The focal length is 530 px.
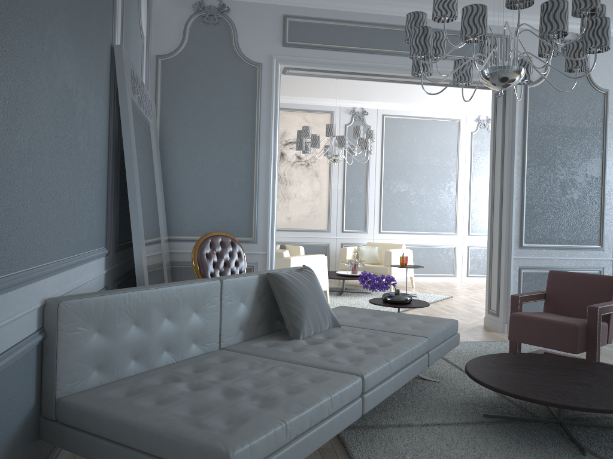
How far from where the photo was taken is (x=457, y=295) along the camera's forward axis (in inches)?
271

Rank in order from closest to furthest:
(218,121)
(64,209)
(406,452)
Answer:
1. (64,209)
2. (406,452)
3. (218,121)

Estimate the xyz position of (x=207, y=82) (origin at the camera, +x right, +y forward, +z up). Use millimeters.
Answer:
(-779, 4174, 1088)

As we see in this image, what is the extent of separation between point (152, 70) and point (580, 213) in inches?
151

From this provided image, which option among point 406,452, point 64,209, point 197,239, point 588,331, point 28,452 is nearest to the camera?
point 28,452

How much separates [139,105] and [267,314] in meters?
1.47

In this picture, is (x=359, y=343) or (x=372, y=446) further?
(x=359, y=343)

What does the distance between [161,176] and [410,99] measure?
488 centimetres

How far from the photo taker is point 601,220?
15.6ft

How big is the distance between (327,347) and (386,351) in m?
0.26

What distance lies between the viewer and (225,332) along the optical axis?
238 cm

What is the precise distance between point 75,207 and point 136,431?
0.96 metres

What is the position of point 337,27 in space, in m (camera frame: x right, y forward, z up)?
(0.25, 4.34, 1.58)

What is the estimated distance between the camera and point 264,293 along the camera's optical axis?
2643mm

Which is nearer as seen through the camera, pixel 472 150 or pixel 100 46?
pixel 100 46

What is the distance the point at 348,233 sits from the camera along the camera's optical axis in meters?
8.12

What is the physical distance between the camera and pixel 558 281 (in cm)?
379

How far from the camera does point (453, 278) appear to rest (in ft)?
27.6

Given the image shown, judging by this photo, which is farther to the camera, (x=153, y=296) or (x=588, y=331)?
(x=588, y=331)

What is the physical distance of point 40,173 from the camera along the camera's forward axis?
1.64m

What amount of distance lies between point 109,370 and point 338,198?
641 centimetres

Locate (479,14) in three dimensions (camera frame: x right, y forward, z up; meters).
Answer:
(0.77, 2.35, 0.91)

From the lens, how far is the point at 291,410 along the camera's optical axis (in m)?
1.62
